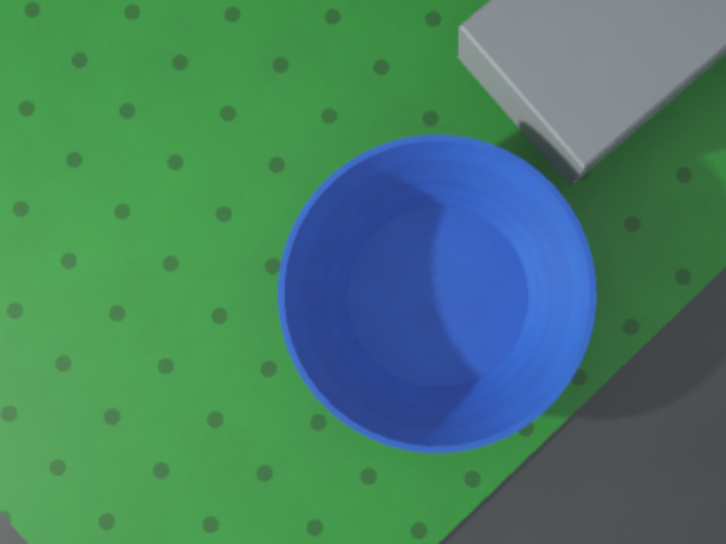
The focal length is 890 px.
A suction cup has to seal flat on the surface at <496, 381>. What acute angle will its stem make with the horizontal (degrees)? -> 34°
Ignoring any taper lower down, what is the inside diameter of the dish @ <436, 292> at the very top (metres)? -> 0.083 metres
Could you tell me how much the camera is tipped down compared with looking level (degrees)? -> 83°
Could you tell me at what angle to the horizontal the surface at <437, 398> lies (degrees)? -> 56°
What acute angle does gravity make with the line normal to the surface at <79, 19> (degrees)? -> 0°
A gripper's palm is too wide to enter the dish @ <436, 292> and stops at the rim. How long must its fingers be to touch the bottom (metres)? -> 0.023 metres
